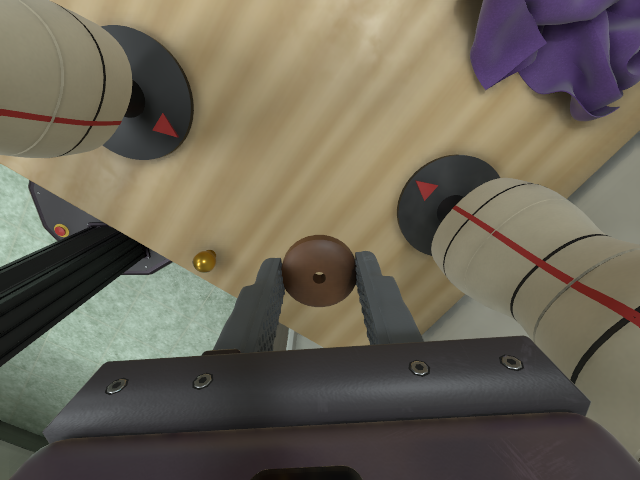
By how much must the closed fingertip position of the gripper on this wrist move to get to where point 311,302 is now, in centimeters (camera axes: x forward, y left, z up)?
(-0.3, 0.4, -1.8)

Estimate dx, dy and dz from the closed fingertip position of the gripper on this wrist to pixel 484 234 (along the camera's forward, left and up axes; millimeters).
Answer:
(90, -145, 22)

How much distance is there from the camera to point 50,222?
95.7 centimetres

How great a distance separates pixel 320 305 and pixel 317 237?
0.130ft

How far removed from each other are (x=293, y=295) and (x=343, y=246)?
0.039 meters

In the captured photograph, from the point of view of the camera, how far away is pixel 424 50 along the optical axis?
332 mm

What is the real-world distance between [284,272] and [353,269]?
3.7 centimetres

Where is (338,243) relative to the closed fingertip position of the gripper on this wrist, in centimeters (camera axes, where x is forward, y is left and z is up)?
(-1.2, -1.0, 1.5)

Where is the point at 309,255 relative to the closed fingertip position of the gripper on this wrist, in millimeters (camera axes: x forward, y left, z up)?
(-14, 5, 9)

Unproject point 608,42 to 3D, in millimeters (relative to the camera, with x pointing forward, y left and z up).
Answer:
(303, -304, 208)

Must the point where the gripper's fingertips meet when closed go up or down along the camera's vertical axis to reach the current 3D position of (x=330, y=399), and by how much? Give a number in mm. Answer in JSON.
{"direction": "down", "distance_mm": 16}

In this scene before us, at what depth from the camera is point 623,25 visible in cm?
30.7

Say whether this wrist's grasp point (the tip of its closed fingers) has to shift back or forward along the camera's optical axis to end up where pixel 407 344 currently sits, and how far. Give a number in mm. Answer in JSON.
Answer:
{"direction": "back", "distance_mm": 90}

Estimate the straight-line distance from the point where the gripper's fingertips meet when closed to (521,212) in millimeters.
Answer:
186

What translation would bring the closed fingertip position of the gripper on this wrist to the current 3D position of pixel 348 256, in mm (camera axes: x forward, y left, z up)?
(-12, -15, 8)

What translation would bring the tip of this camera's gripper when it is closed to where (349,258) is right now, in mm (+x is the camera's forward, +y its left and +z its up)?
(-11, -16, 7)

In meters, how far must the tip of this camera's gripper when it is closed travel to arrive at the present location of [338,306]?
0.316

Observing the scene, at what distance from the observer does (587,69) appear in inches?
12.72

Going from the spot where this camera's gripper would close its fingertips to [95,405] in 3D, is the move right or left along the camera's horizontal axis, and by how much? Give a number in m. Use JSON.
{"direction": "left", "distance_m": 0.049}

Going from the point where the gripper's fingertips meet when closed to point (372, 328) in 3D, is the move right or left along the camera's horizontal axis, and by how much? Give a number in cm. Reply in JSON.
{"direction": "right", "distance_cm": 1.9}
